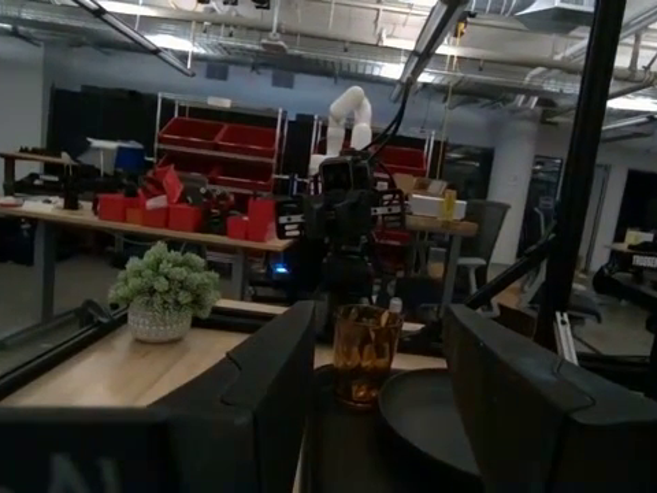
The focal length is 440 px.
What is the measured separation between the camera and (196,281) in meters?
0.697

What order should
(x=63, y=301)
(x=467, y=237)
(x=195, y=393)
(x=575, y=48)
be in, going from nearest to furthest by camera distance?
(x=195, y=393) → (x=467, y=237) → (x=63, y=301) → (x=575, y=48)

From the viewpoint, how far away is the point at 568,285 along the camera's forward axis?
709 millimetres

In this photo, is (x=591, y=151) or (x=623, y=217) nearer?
(x=591, y=151)

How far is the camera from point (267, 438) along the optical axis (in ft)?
0.208

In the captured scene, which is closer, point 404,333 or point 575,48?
point 404,333

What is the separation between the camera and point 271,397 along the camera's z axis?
0.065 meters

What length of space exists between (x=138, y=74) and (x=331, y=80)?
7.940 ft

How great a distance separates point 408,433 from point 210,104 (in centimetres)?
555.1

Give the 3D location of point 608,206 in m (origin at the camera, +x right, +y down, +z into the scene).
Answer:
(3.359, -0.485, 5.148)

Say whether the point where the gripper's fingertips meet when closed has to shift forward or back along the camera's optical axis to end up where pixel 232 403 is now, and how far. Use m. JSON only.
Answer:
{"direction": "back", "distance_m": 0.048}

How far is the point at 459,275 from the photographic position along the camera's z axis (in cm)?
247.8

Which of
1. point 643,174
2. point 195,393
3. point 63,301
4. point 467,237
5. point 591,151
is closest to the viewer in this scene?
point 195,393

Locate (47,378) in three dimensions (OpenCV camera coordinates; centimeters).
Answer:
(-33.9, 16.0, 54.4)

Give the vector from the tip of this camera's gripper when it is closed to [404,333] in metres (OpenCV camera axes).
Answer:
(0.129, 0.144, 0.720)

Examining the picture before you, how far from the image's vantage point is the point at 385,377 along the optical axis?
0.614 meters

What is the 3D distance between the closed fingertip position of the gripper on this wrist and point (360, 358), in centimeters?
50.4

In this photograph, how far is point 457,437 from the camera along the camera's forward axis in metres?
0.514

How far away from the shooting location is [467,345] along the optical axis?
0.090m

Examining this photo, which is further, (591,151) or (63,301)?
(63,301)

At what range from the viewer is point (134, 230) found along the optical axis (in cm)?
266.2

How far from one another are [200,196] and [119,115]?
3.441 meters

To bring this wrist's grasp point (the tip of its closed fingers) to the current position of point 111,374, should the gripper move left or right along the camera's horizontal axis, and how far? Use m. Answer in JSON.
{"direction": "left", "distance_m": 0.292}

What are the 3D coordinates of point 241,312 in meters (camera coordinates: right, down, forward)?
(-0.168, 0.129, 0.867)

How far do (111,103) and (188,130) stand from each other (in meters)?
1.296

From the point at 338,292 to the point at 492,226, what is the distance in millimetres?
1661

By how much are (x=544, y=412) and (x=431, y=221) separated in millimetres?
2193
